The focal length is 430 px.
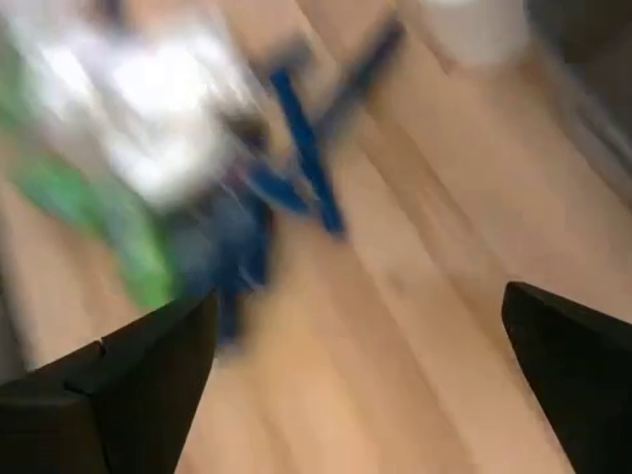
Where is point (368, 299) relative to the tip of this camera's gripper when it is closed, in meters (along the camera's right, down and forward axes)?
(0.013, 0.014, 0.111)

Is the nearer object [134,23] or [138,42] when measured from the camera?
[138,42]

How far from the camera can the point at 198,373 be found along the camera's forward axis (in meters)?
0.094

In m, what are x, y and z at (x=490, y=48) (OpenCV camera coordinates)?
(0.084, -0.090, 0.201)

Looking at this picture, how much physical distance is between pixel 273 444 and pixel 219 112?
19.7cm

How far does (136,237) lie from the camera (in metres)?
0.274

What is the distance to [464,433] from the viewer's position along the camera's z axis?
19.7 cm

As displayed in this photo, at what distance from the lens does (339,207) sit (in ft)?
0.752

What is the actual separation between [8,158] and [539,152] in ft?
1.268

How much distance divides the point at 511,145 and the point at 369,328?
112 mm

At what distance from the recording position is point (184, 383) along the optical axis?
0.286 ft

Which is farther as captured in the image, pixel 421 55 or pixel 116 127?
pixel 116 127

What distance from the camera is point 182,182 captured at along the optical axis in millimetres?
275

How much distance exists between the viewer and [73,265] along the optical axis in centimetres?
31.3

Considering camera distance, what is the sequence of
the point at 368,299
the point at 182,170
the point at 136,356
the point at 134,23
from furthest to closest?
1. the point at 134,23
2. the point at 182,170
3. the point at 368,299
4. the point at 136,356

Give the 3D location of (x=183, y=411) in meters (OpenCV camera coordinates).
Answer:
(-0.027, 0.035, 0.087)

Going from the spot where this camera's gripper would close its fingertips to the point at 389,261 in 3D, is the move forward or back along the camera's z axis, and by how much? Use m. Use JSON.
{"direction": "forward", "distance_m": 0.108}

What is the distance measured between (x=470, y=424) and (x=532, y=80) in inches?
6.34

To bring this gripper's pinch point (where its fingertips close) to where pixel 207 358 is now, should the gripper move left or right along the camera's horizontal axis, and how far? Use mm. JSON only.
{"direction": "left", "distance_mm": 39}

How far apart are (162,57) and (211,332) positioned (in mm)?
207

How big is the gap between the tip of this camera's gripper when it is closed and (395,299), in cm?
10.9

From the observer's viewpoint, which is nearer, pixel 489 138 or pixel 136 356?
pixel 136 356

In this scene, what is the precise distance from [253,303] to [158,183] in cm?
10.2

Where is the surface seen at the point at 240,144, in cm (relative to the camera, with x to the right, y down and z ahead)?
(-4.5, -5.6, 25.8)

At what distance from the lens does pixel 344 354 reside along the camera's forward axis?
0.224 metres

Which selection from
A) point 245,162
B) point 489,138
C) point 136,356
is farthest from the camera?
point 245,162

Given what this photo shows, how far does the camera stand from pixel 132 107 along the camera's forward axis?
261 mm
